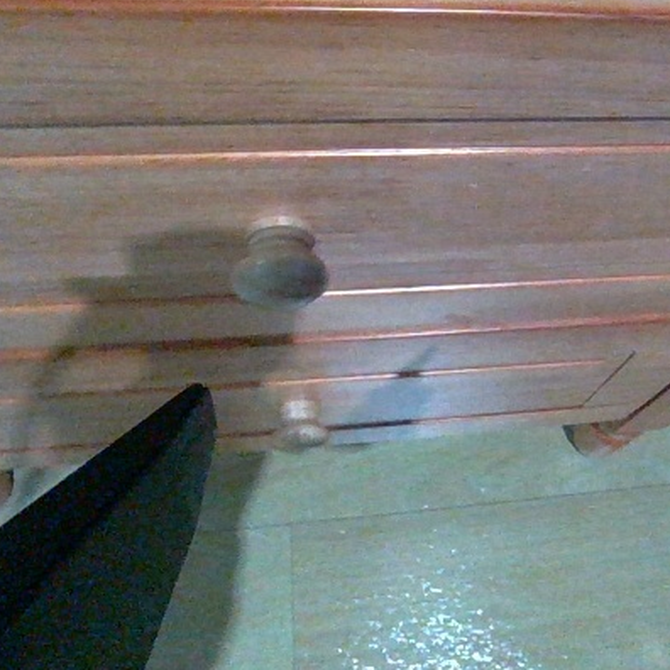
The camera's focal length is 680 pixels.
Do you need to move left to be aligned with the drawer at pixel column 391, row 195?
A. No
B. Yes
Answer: B. Yes
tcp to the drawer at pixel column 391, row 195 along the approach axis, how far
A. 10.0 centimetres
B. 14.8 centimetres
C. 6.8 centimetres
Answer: C. 6.8 centimetres
